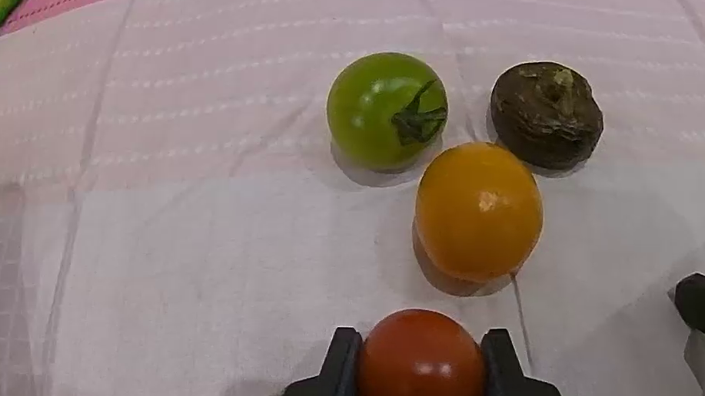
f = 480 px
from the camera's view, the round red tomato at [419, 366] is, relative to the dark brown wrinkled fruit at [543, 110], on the left.
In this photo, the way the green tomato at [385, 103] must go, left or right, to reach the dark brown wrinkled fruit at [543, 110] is right.
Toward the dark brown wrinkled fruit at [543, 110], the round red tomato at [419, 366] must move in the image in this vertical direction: up.
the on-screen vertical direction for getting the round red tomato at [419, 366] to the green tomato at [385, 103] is up
